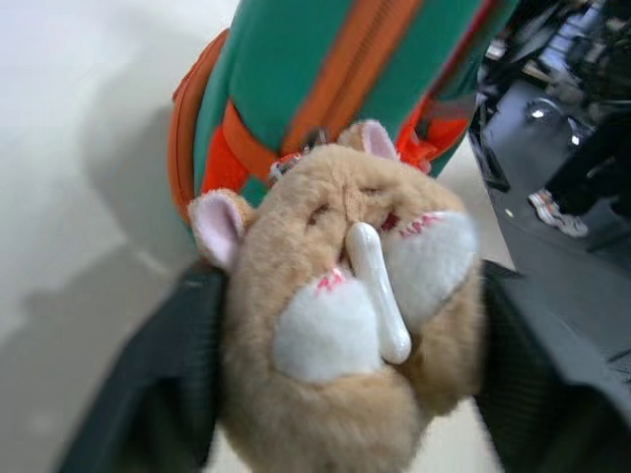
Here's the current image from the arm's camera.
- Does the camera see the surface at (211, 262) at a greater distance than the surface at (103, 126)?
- No.
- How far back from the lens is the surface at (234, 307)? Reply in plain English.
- The surface at (234, 307) sits 3 inches from the camera.
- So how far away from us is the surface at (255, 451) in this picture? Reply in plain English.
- From the look of it, the surface at (255, 451) is 3 inches from the camera.
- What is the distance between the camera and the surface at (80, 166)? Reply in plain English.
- The estimated depth of the surface at (80, 166) from the camera is 9 inches.
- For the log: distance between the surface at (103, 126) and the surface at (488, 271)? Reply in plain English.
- The surface at (103, 126) and the surface at (488, 271) are 11 inches apart.
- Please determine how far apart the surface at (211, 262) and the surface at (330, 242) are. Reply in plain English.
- The surface at (211, 262) and the surface at (330, 242) are 1 inch apart.
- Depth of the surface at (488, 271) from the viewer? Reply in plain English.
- The surface at (488, 271) is at a depth of 3 inches.
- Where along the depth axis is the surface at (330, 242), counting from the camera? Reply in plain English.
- The surface at (330, 242) lies at roughly 3 inches from the camera.
